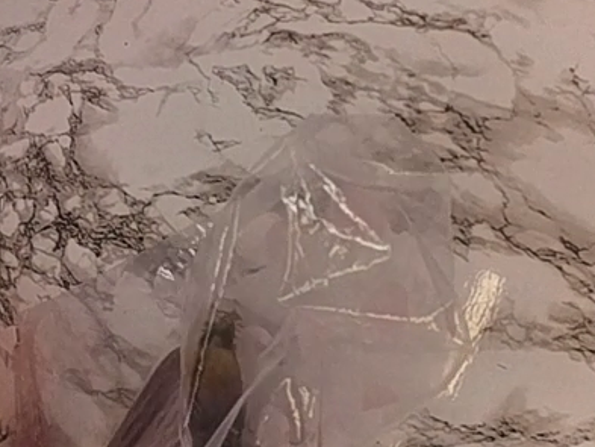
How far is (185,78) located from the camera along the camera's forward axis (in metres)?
0.384

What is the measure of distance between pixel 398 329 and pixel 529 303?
2.92 inches

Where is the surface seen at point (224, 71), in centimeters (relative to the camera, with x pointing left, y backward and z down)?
(5.5, -37.6, -11.3)

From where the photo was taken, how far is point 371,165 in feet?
1.040

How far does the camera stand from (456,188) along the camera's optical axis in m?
0.299

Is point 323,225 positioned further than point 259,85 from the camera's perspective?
No

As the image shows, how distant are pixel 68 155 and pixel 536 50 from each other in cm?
35.9

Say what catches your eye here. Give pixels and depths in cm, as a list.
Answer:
- bag (342, 276): 29.1 cm

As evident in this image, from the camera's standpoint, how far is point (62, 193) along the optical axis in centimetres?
37.7

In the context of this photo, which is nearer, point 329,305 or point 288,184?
point 329,305

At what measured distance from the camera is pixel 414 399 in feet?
0.865

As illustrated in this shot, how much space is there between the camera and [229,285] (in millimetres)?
302

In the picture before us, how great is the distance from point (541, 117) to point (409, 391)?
18.6 cm

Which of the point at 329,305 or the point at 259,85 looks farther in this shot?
the point at 259,85

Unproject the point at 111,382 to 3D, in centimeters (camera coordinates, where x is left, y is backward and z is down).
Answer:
(12.1, -31.2, 10.2)

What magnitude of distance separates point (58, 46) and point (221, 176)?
0.250m

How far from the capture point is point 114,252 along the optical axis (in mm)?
345

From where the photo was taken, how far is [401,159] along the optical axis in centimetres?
31.4
